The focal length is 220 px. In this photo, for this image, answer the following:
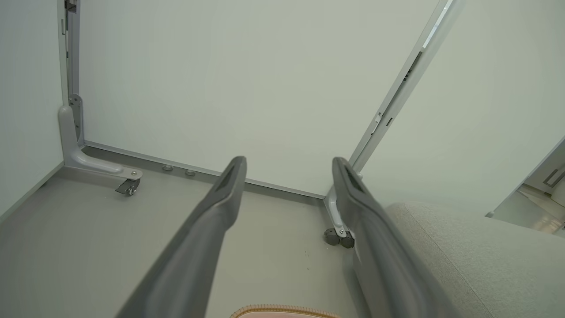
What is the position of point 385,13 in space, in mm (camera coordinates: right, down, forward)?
(306, -416, 630)

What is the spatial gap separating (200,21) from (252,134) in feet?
1.221

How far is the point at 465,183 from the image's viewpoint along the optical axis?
102.8 cm

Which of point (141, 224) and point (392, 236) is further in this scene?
point (141, 224)

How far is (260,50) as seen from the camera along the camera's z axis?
63.8 cm

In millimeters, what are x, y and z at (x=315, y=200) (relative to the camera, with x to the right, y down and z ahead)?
(157, 228, 1028)

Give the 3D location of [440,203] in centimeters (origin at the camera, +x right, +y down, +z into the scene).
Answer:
(80.0, 25.7, 107.5)

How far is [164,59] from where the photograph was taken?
61.7 cm

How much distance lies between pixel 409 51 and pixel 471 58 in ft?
0.798

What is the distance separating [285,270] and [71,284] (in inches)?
21.02

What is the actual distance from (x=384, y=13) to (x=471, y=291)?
2.392 ft

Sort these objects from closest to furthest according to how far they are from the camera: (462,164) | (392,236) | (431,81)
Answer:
(392,236)
(431,81)
(462,164)

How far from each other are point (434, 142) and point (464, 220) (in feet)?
1.269

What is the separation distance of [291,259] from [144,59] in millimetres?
762

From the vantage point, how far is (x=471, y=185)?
1.038 meters

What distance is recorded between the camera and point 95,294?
0.450m

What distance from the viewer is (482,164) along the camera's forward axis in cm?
97.9

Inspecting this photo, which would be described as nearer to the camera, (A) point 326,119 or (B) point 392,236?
(B) point 392,236

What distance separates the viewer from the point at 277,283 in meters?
0.625

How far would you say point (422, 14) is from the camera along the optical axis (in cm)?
64.3

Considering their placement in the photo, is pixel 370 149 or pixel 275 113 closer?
pixel 275 113

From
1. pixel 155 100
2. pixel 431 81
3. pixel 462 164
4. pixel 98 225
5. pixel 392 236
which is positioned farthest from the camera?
pixel 462 164

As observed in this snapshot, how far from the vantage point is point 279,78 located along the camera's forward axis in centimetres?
68.8
